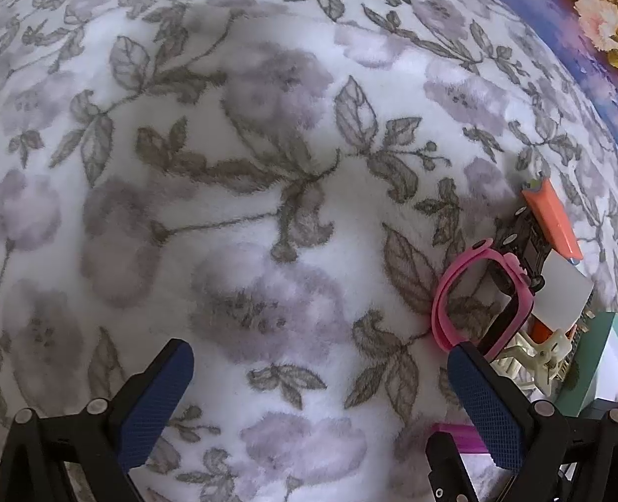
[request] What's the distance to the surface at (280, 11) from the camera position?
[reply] about 16.1 centimeters
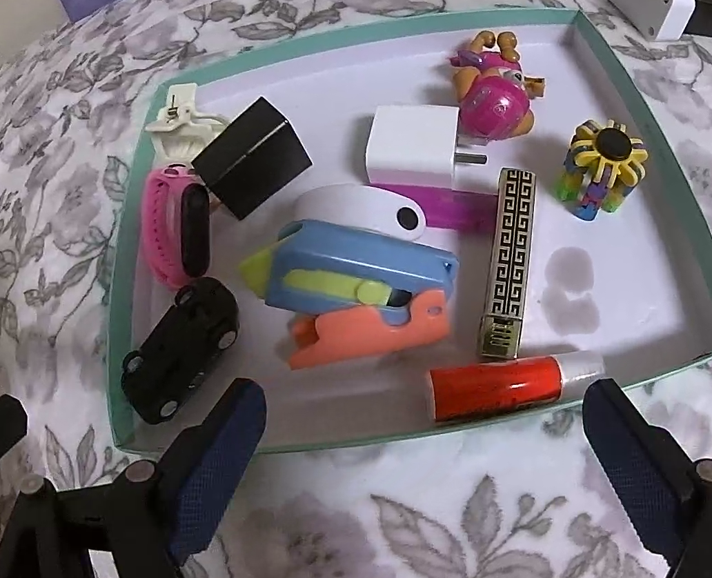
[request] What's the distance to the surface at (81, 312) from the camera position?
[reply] about 23.4 centimeters
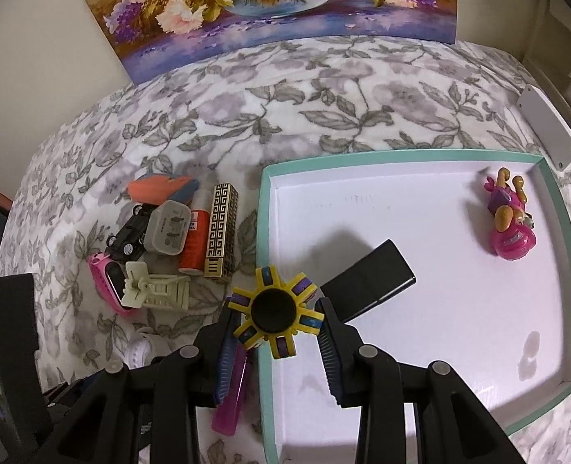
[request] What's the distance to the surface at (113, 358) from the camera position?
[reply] about 18.5 centimeters
